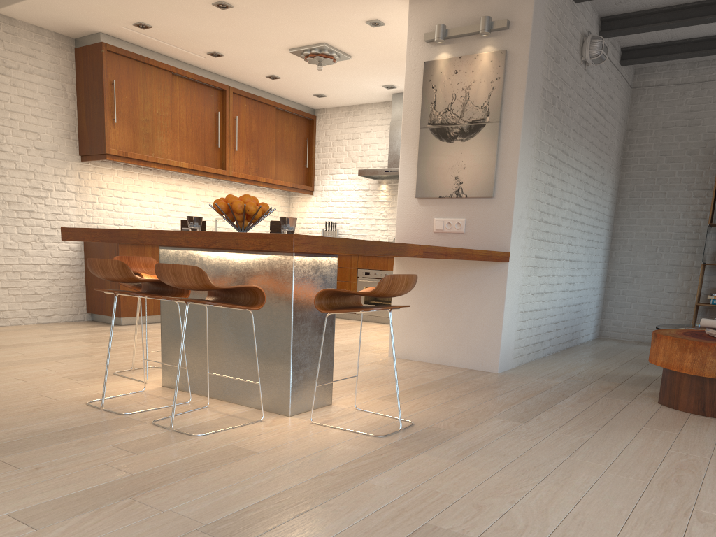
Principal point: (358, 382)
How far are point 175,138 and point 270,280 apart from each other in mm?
4528

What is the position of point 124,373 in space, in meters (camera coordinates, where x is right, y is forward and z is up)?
(-1.56, 4.07, 0.06)

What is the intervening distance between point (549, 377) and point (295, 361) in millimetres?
2319

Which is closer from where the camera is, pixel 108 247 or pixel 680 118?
pixel 108 247

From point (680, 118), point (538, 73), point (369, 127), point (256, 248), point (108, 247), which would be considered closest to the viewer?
point (256, 248)

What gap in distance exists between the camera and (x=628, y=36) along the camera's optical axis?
590 cm

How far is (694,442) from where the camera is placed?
3083 mm

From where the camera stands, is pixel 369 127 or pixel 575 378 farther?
pixel 369 127

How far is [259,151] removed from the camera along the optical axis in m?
7.80

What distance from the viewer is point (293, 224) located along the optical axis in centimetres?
309

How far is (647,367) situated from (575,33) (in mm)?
2850

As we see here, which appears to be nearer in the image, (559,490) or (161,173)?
(559,490)

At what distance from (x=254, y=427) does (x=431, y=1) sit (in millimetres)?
3646

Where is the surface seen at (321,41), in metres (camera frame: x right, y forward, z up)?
(-0.35, 5.80, 3.24)

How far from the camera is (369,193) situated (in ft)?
27.1

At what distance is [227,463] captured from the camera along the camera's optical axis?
245cm

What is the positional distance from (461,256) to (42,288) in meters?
4.51

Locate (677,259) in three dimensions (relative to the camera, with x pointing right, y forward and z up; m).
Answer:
(3.59, 6.85, 1.38)

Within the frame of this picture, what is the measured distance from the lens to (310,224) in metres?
8.89

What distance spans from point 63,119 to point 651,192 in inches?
249

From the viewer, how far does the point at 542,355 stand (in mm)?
5597

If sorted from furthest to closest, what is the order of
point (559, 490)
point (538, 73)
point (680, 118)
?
point (680, 118), point (538, 73), point (559, 490)

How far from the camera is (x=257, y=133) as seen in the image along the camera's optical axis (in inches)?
304
